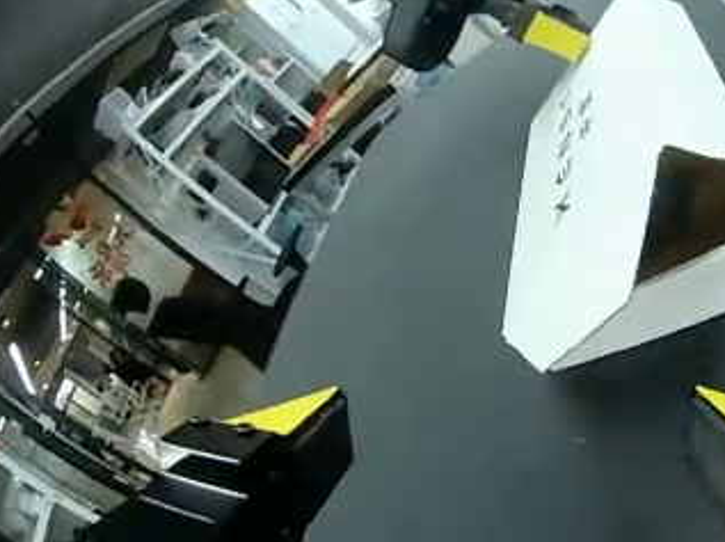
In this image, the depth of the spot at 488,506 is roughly 0.24 meters.
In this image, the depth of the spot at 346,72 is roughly 2.08 meters.
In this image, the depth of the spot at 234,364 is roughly 3.90 meters.
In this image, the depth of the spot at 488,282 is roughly 0.37 meters.
